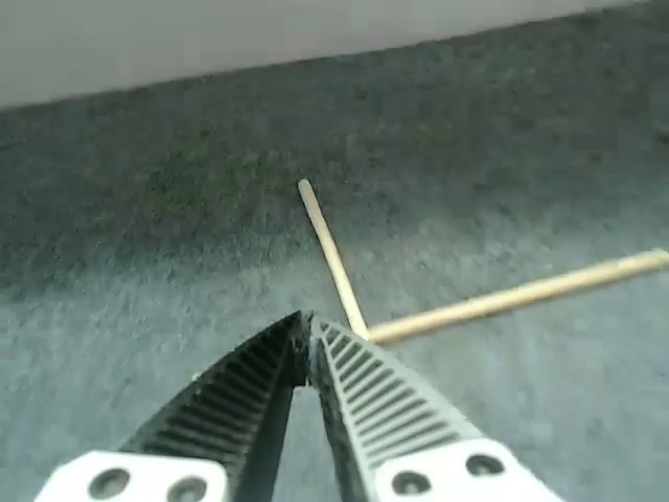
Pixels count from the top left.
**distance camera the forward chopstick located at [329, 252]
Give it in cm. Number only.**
20.8

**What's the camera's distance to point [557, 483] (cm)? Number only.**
15.1

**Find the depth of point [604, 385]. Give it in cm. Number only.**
16.0

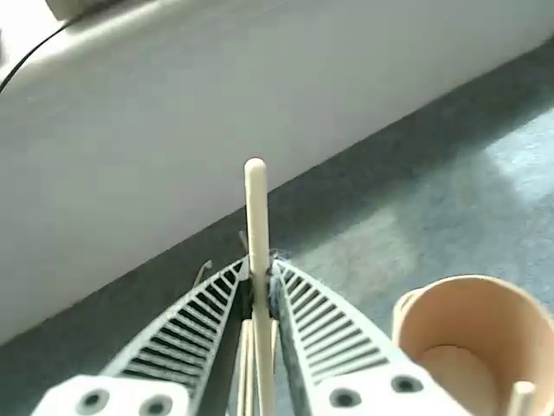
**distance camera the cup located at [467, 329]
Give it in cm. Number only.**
23.9

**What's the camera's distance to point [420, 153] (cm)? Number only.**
50.1

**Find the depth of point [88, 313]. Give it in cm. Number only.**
46.5

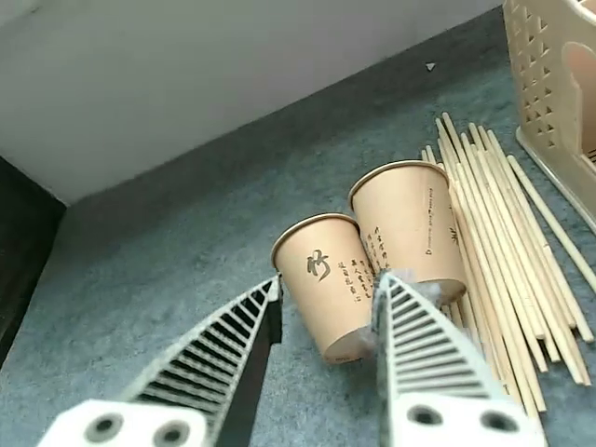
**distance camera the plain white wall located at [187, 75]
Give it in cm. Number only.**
51.9

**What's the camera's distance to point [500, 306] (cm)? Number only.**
26.0

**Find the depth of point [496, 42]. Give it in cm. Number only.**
39.0

